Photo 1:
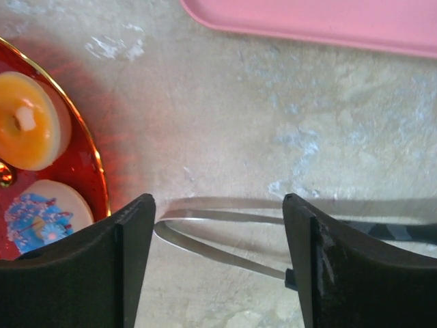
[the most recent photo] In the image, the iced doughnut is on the left.
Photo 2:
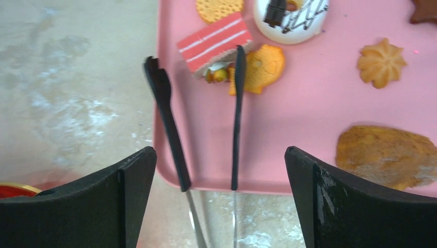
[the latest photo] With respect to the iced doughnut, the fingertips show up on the left side of the frame.
